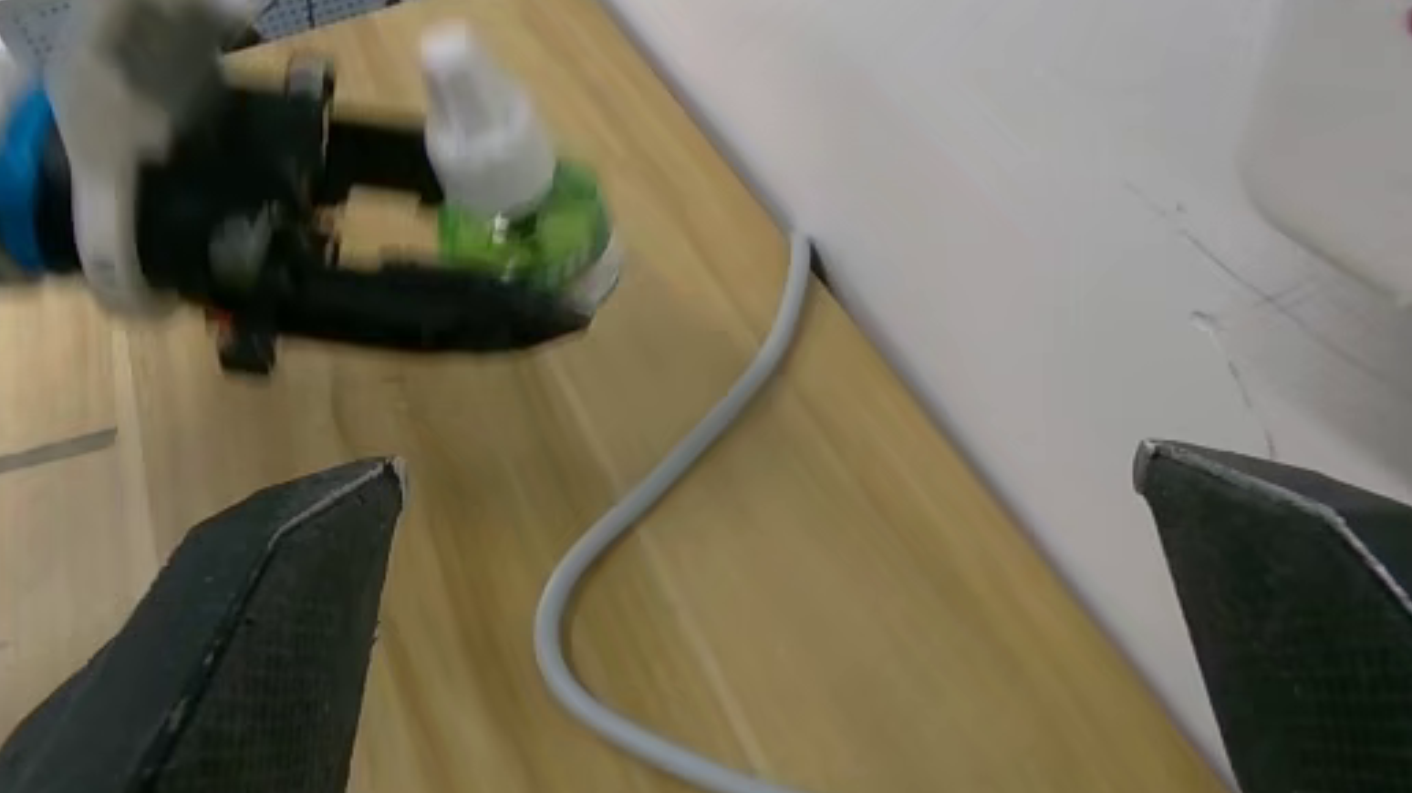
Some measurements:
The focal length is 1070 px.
the white cap at (x=493, y=157) - width: 3.2 cm
est. distance the bottle at (x=524, y=211) to the white cap at (x=493, y=157): 1.9 cm
the white cap at (x=493, y=157) measured length: 5.6 cm
